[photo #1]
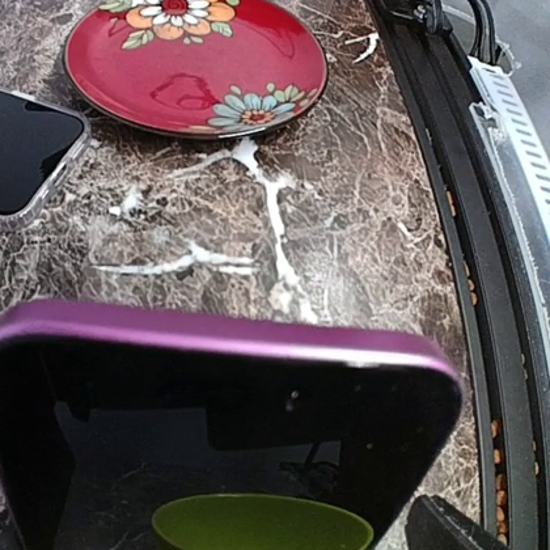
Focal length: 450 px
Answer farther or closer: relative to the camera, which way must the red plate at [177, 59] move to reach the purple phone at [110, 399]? closer
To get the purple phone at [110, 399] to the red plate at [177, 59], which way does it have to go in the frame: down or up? up
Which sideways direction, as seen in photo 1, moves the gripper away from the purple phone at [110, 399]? right
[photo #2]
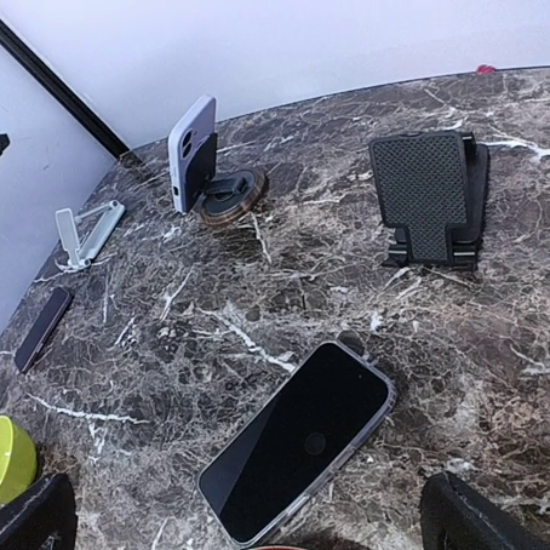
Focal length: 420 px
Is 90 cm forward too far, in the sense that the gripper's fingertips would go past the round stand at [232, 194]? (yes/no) yes
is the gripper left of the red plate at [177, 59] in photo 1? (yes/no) no
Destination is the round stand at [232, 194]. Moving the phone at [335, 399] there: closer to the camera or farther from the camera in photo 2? farther
